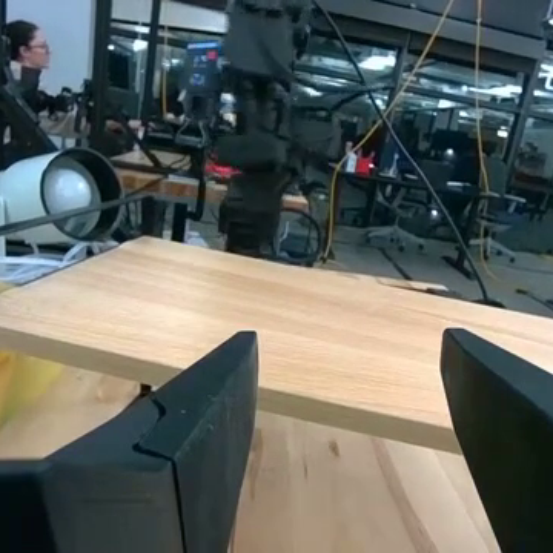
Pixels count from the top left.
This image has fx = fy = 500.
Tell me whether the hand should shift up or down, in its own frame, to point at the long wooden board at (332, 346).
down

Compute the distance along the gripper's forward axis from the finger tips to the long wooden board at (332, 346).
15 cm

